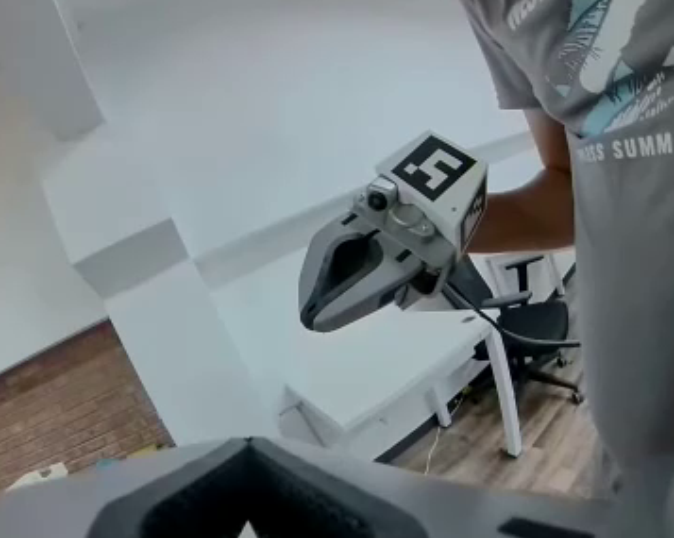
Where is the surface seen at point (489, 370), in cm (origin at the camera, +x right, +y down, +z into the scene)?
(110.7, 67.6, 194.2)

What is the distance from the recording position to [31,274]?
2.426ft

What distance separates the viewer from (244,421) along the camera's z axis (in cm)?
101.7

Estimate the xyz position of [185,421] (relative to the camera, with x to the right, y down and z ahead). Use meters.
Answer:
(-0.569, 0.611, 0.912)

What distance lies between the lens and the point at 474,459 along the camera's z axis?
1300 millimetres

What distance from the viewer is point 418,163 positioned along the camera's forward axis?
255 millimetres

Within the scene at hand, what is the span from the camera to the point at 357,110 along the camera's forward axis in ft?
5.183

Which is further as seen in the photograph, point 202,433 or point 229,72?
point 229,72

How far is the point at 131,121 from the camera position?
997 millimetres

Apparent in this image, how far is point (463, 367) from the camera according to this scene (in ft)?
6.065

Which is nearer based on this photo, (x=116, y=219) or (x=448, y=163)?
(x=448, y=163)

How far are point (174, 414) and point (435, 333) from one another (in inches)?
43.88

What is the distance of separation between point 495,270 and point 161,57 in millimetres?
2396

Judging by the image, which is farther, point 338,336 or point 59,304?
point 338,336

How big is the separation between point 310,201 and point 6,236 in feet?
4.693

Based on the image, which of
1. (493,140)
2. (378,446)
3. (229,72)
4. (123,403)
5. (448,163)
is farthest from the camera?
(493,140)

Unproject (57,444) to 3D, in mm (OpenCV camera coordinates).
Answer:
(-1259, 831, 750)

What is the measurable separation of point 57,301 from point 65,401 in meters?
0.507

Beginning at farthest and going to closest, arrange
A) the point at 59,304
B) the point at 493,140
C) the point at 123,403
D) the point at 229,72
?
1. the point at 493,140
2. the point at 229,72
3. the point at 123,403
4. the point at 59,304

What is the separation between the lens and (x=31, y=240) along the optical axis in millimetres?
755

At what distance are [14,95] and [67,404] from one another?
1617 millimetres

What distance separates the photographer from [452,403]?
5.759 feet

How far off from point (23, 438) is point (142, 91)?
1.833m
